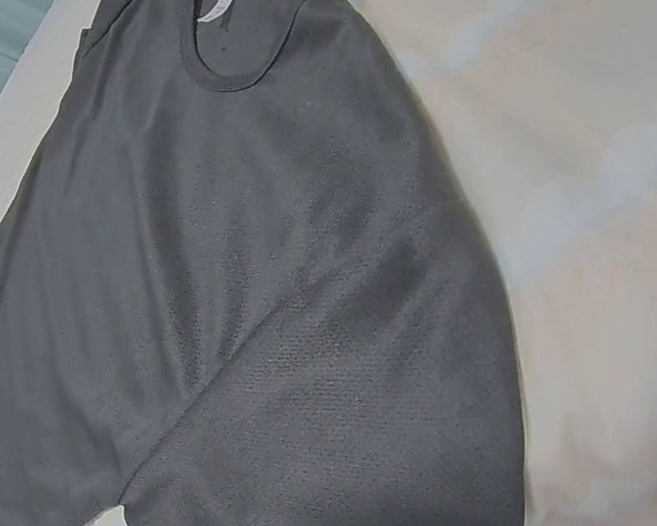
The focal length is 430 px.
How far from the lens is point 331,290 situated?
5.68 inches

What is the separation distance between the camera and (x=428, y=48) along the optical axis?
6.94 inches

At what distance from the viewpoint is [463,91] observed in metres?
0.159

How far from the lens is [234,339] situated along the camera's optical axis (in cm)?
16.3

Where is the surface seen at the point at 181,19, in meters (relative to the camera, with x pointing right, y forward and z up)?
(-0.097, 0.311, 0.190)

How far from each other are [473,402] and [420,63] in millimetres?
125

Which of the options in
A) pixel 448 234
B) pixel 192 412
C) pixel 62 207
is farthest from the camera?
pixel 62 207

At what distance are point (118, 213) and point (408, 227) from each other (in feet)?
0.666

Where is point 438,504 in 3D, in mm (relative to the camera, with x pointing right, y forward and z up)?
(35, 114, -64)

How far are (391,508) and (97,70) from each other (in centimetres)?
46.1

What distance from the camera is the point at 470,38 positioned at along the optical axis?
16.7 cm

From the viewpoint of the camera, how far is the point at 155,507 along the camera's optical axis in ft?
0.500

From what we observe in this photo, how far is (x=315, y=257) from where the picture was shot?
0.155m

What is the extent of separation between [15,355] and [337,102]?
333mm

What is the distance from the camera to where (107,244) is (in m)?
0.265

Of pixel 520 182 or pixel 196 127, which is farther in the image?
pixel 196 127

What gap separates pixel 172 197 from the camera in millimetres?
231

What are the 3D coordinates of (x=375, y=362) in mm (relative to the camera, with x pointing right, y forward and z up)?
(15, 130, -28)

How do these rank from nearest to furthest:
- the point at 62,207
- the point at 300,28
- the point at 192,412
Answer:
the point at 192,412 → the point at 300,28 → the point at 62,207

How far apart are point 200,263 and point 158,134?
121 millimetres

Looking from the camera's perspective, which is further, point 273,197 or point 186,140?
point 186,140

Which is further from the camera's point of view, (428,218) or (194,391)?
(194,391)

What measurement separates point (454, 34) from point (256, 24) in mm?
119
